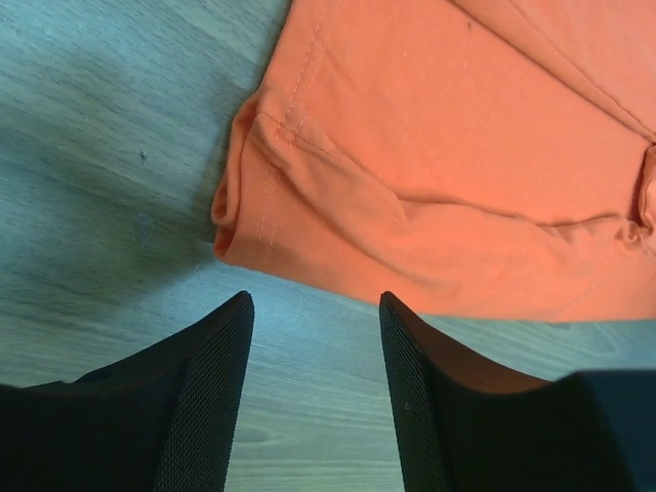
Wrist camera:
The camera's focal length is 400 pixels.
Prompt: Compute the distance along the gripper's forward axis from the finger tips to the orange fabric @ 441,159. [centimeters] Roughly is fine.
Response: 9

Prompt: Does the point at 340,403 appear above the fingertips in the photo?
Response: no

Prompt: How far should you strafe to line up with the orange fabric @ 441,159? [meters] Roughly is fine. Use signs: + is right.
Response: 0.06

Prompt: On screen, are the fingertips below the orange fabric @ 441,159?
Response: yes

